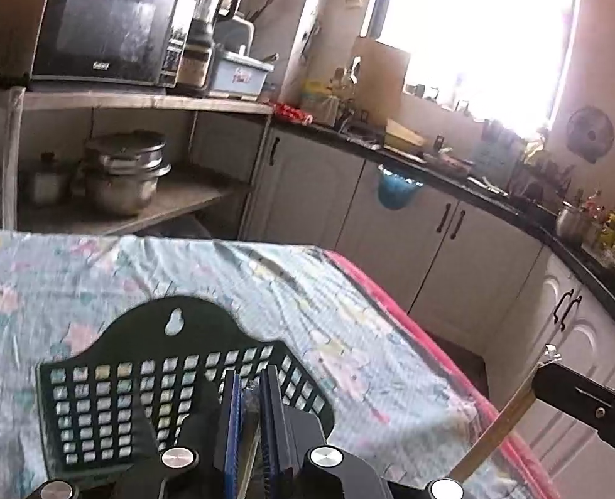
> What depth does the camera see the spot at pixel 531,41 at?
66 inches
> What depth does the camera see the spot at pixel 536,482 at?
14 inches
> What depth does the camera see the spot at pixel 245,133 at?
64 inches
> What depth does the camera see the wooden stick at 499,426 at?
7 inches
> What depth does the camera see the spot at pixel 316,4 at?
69 inches
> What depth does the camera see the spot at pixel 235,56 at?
48 inches
